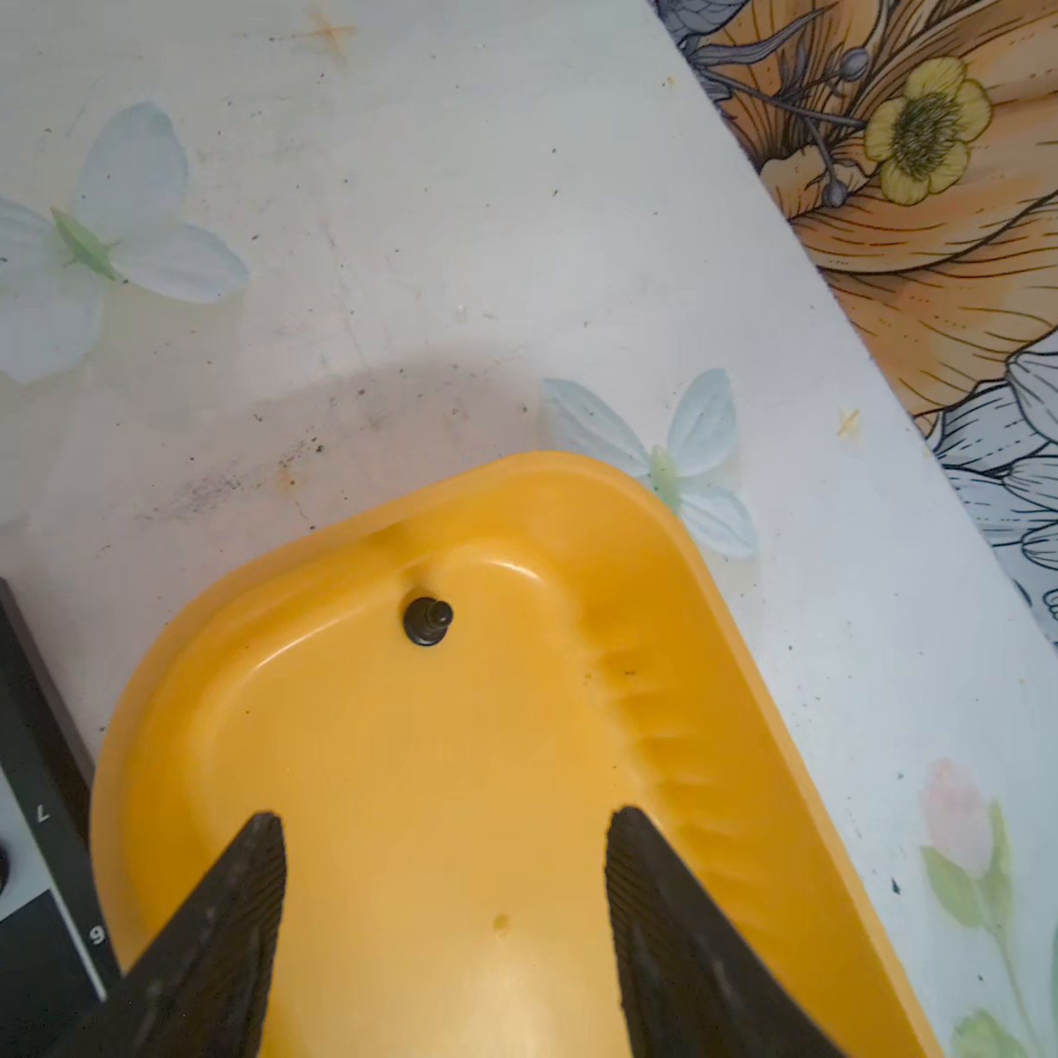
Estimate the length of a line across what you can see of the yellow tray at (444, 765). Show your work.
Actual span ≈ 17.5 cm
Opposite edges: (101, 755), (797, 755)
Apparent span = 797 - 101 = 696 px
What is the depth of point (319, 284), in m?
0.234
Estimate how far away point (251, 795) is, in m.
0.178
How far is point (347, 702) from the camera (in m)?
0.193
